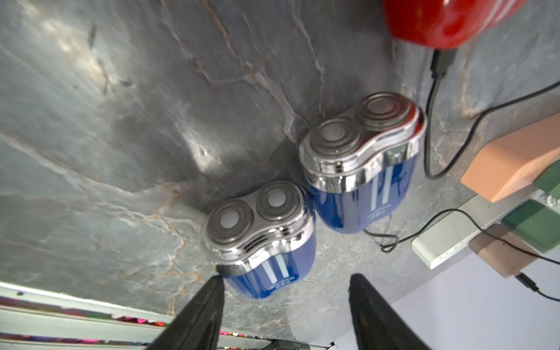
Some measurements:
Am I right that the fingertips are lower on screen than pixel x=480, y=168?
yes
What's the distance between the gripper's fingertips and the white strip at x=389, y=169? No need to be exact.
about 0.07 meters
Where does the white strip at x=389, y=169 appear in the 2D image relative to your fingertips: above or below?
above
